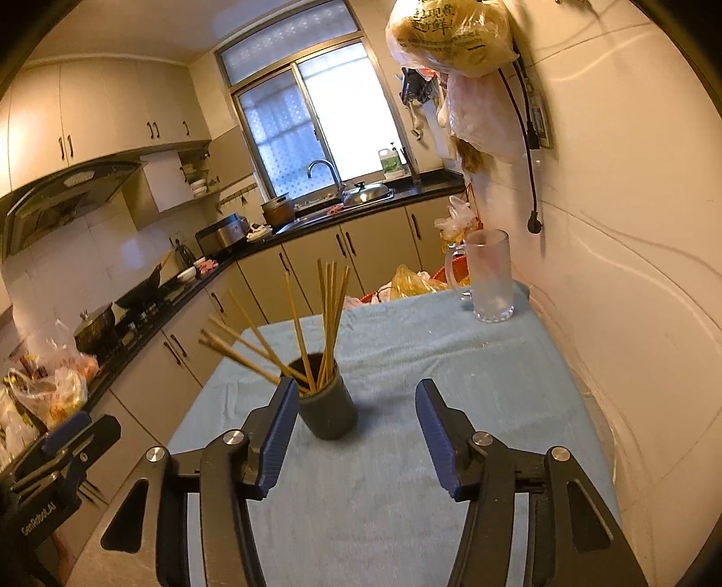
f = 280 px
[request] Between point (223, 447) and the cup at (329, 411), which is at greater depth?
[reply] The cup at (329, 411) is further.
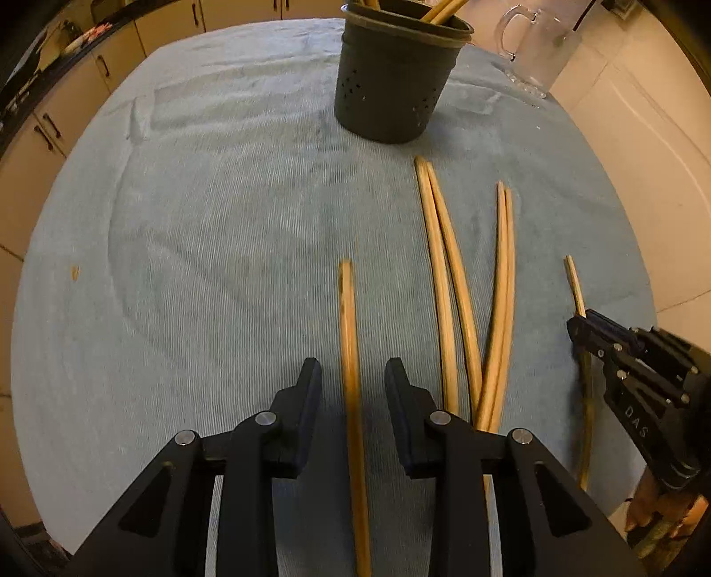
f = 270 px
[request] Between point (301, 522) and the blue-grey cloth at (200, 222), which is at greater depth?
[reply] The blue-grey cloth at (200, 222) is further.
